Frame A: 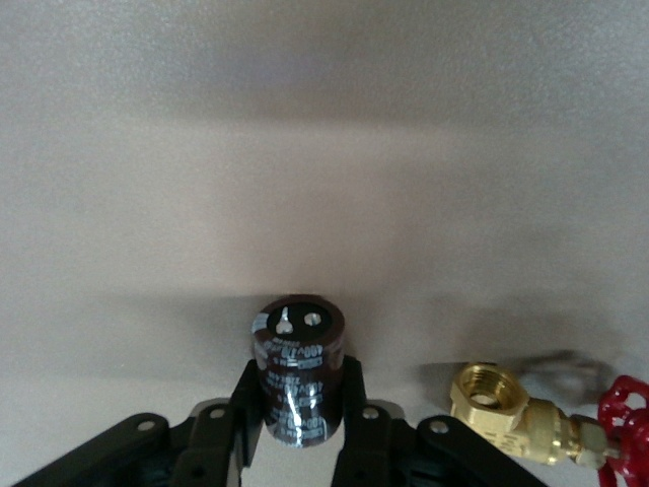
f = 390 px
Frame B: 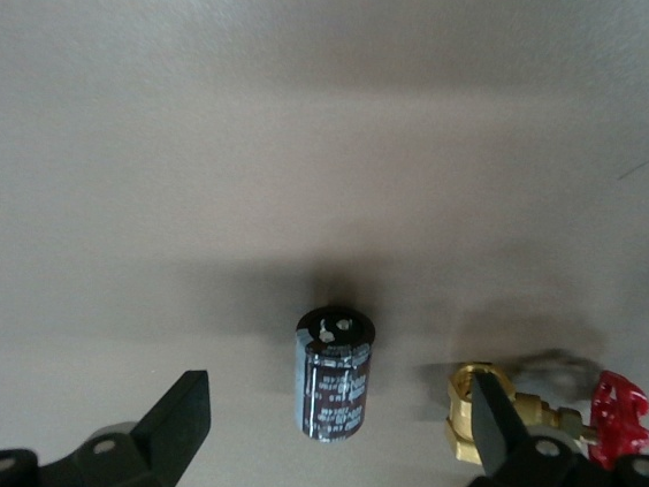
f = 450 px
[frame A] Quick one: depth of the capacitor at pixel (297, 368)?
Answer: 121mm
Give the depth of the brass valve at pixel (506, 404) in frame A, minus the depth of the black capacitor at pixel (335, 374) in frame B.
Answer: -22mm
